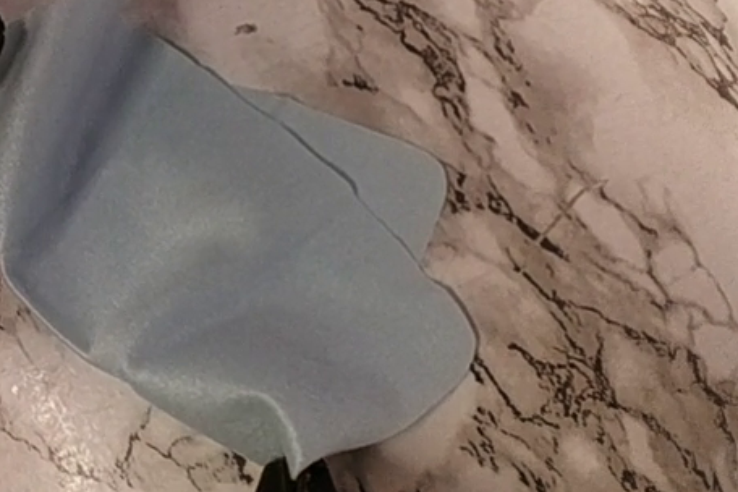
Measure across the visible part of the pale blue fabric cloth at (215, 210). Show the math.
Real span ~ 6.9 cm
Opposite edges: (120, 375), (281, 98)
Apparent span = sqrt((281 - 120)**2 + (375 - 98)**2) = 320 px
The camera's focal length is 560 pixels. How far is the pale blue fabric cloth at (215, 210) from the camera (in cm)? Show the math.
Depth = focal length * real span / apparent span = 560 * 6.9 / 320 = 12.1 cm
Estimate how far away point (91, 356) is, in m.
0.109
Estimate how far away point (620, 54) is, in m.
0.120
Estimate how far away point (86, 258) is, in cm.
11.5
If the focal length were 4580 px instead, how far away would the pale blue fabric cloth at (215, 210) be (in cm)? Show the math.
Depth = focal length * real span / apparent span = 4580 * 6.9 / 320 = 98.8 cm
